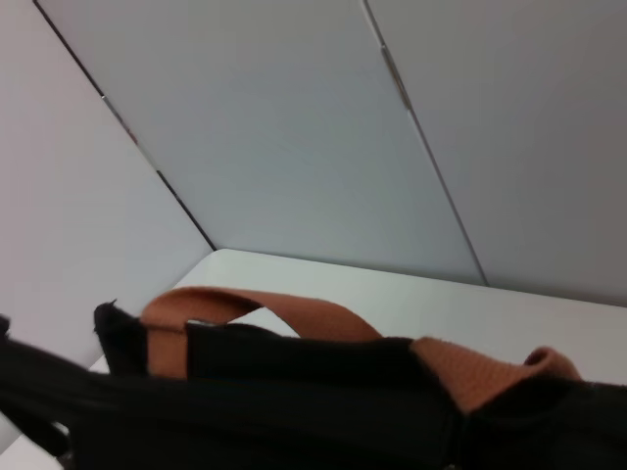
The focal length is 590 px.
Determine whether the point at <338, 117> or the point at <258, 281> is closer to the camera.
The point at <338, 117> is closest.

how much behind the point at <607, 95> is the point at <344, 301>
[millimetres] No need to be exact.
252 millimetres, approximately.

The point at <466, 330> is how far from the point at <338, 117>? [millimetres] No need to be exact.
I'd say 196 millimetres.

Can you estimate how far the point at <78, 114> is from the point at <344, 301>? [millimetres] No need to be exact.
About 382 millimetres, straight-line.

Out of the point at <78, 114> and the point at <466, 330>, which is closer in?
The point at <466, 330> is closest.

